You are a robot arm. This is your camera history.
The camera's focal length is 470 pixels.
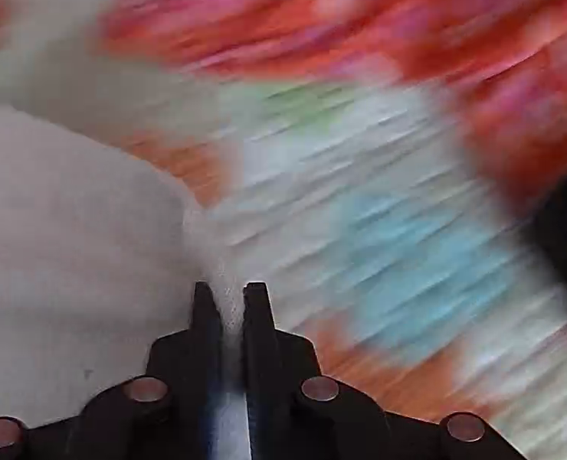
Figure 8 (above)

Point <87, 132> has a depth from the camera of 22.1 centimetres.
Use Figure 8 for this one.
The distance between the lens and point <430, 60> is 25.4 centimetres.
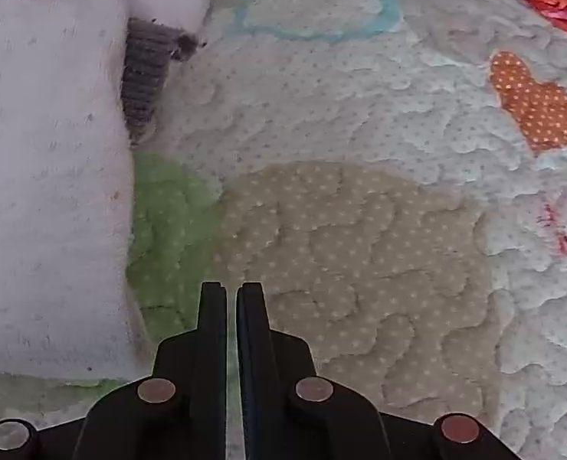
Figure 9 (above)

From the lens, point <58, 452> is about 6.5 centimetres away.
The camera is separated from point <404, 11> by 21.8 centimetres.
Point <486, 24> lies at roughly 22.4 centimetres from the camera.
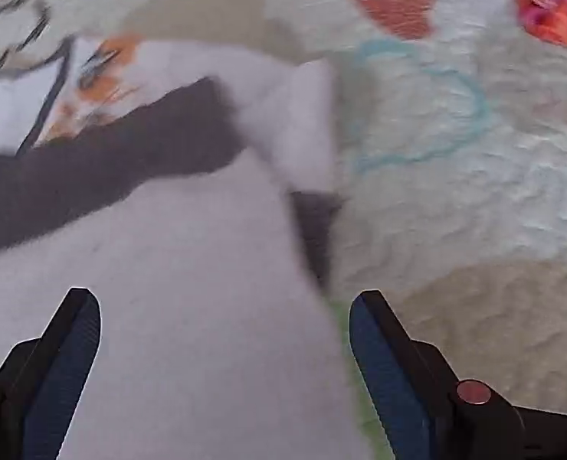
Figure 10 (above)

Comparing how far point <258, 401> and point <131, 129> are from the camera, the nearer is point <258, 401>.
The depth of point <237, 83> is 27.3 centimetres.
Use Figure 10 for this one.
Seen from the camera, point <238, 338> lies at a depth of 16.4 centimetres.
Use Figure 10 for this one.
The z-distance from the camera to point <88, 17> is 34.0 centimetres.
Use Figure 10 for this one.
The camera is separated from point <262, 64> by 27.9 centimetres.
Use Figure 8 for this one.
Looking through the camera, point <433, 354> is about 21.2 centimetres away.
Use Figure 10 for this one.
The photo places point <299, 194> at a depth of 20.3 centimetres.
